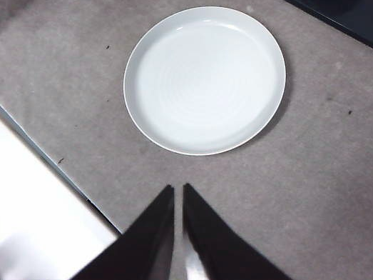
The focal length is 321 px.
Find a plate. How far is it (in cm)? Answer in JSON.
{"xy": [205, 80], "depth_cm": 38.1}
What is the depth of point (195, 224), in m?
0.09
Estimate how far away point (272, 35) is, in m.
0.38
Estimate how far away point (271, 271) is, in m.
0.07
